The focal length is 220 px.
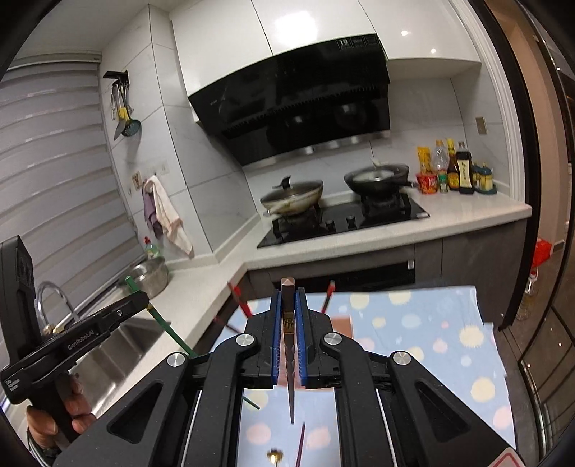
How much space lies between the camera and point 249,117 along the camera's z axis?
911mm

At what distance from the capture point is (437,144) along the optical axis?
96.6 centimetres

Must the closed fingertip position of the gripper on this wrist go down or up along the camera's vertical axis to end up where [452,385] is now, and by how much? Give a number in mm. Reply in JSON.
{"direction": "down", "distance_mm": 226}

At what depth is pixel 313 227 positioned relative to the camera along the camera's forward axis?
103.7cm

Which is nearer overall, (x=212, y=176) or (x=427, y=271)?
(x=427, y=271)

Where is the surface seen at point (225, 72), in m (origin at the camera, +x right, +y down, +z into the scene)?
(-0.284, -0.763, 0.762)

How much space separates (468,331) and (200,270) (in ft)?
3.295

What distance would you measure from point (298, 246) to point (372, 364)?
0.822 metres

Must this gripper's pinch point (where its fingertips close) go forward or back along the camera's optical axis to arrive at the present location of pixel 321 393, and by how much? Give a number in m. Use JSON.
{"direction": "forward", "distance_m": 0.227}

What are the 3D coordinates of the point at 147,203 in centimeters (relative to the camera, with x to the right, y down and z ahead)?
(-64.9, -17.3, 86.4)

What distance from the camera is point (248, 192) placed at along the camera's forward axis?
1.389 metres

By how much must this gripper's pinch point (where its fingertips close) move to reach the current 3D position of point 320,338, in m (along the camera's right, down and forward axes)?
(0.011, 0.000, -0.051)

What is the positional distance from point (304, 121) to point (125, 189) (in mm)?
1017

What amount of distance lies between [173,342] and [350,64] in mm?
1170

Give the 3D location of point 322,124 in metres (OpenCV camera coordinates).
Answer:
(0.173, -0.607, 1.038)

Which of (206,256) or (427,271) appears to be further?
(206,256)

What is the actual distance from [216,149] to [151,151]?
14.66 inches

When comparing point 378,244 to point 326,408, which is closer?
point 326,408

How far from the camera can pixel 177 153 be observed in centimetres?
79.8

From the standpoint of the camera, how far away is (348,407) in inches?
1.77

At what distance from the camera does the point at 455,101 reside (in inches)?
34.00

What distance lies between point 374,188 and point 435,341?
0.690 metres

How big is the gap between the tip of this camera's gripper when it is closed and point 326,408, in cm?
33.8

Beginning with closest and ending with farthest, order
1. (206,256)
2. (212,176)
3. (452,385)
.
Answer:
(452,385), (206,256), (212,176)

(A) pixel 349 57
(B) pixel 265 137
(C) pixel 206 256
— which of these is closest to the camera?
(A) pixel 349 57

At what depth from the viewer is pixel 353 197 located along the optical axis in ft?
4.128

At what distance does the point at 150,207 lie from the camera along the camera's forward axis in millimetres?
865
